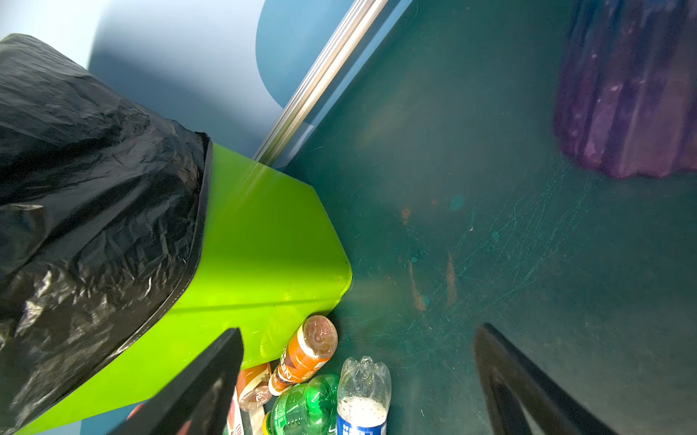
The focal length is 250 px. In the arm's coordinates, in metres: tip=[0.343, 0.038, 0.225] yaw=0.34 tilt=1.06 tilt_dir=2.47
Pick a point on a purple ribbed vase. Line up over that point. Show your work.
Purple ribbed vase: at (629, 94)
Spot straight below the gripper: (495, 313)
Gap right in the picture ≈ 0.113 m
Gap up in the picture ≈ 0.106 m
Picture right, in the arm's axes = (cos(yaw), sin(yaw)) = (cos(0.34), sin(0.34)) = (0.943, 0.333)
Picture up, in the arm's axes = (-sin(yaw), cos(yaw)) = (-0.333, 0.943)
Move = gap right × picture right + gap up × picture up = 0.113 × (0.943, 0.333) + 0.106 × (-0.333, 0.943) = (0.071, 0.138) m
New position = tip + move = (0.343, 0.038) + (0.071, 0.138) = (0.414, 0.176) m
Distance to move = √(0.071² + 0.138²) = 0.155 m
Lined up before the move (within 0.02 m)? 0.155 ≥ 0.02, so no
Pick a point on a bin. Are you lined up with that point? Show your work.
Bin: at (264, 226)
Spot straight below the gripper: (495, 313)
Gap right in the picture ≈ -0.205 m
Gap up in the picture ≈ 0.094 m
Picture right, in the arm's axes = (cos(yaw), sin(yaw)) = (cos(0.34), sin(0.34)) = (0.943, 0.333)
Picture up, in the arm's axes = (-sin(yaw), cos(yaw)) = (-0.333, 0.943)
Move = gap right × picture right + gap up × picture up = -0.205 × (0.943, 0.333) + 0.094 × (-0.333, 0.943) = (-0.225, 0.020) m
New position = tip + move = (0.343, 0.038) + (-0.225, 0.020) = (0.118, 0.058) m
Distance to move = √((-0.225)² + 0.020²) = 0.226 m
Lined up (within 0.02 m)? 0.226 ≥ 0.02, so no
